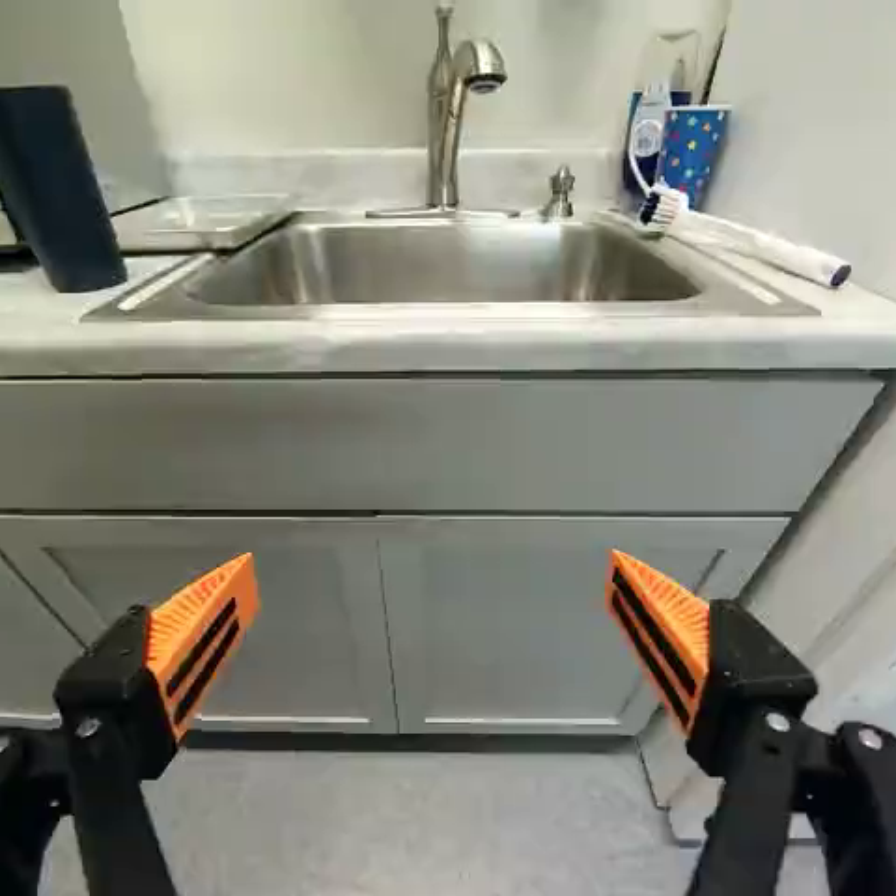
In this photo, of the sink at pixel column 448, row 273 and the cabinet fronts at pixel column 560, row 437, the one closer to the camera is the cabinet fronts.
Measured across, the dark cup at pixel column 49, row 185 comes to 8.5 centimeters.
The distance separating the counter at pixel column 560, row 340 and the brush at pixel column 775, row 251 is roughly 31.4 centimeters.
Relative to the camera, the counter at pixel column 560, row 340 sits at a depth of 35.9 centimeters.
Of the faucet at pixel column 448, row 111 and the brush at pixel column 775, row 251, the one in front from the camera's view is the brush.
